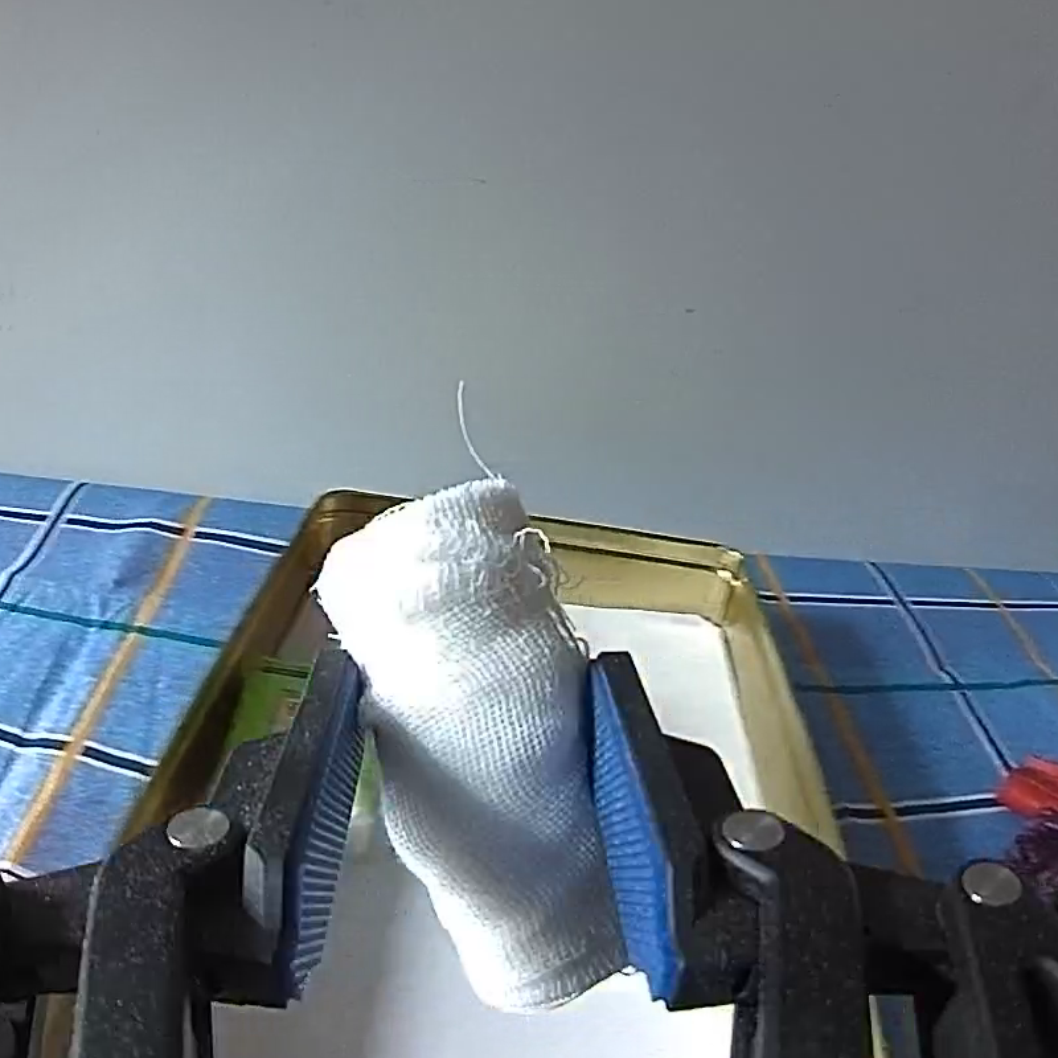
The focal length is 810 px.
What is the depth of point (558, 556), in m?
0.371
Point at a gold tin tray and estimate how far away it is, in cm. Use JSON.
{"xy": [609, 570], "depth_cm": 37.0}
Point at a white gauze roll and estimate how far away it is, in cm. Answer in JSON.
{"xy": [447, 612], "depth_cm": 11.1}
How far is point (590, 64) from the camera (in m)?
0.352
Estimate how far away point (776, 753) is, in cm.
26.0
